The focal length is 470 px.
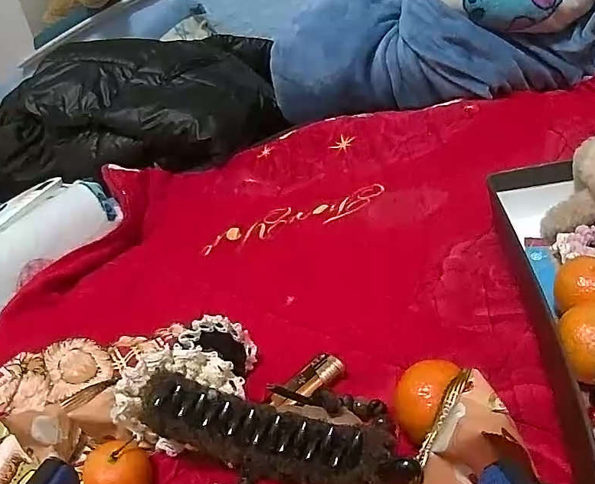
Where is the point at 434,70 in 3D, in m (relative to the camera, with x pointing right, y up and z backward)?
(0.199, 0.256, -0.642)

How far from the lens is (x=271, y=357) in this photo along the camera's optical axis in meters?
0.282

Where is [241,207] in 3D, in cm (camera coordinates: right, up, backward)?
(-6.4, 4.0, -54.3)

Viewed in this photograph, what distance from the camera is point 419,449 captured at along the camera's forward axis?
18.4 cm

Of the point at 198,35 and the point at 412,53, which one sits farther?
the point at 198,35

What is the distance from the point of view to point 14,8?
4.123 ft

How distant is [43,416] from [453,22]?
0.680 metres

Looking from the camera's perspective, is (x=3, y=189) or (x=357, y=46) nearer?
(x=357, y=46)

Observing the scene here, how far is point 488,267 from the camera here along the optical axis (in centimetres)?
29.4

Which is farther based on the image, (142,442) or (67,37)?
(67,37)

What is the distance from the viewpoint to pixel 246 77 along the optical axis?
86.7 centimetres

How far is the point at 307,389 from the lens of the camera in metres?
0.232

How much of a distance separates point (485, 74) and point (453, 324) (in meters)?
0.487

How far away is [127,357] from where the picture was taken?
0.337 meters

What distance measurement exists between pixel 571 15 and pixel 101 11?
121.9 centimetres

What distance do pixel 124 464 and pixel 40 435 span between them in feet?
0.229

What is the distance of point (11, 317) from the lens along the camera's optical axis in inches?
16.67

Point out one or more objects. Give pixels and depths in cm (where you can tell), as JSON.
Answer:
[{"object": "black jacket", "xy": [134, 113], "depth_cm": 73.4}, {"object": "black tray", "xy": [534, 299]}]
